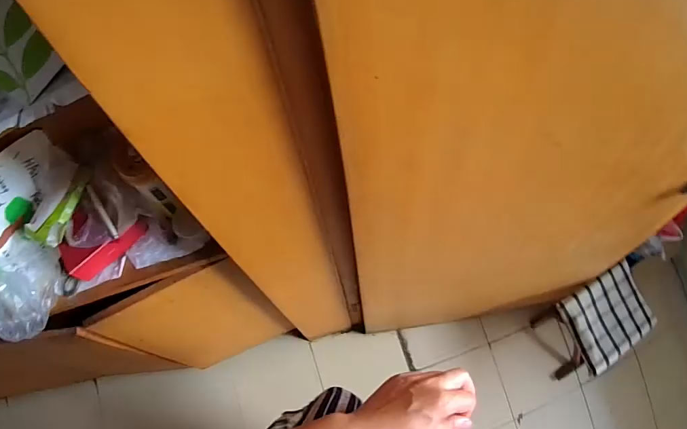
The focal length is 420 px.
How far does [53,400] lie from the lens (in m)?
1.294

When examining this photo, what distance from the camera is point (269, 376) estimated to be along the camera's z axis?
124.2 centimetres

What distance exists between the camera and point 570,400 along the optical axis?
1.228 metres

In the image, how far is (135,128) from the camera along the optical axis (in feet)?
1.152

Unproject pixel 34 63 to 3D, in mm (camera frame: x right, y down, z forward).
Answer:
(-360, -189, 372)

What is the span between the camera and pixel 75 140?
31.87 inches

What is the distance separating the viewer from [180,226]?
0.718 metres

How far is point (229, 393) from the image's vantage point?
123.6 centimetres

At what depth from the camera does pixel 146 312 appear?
2.645 feet

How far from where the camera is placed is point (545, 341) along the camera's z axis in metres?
1.340
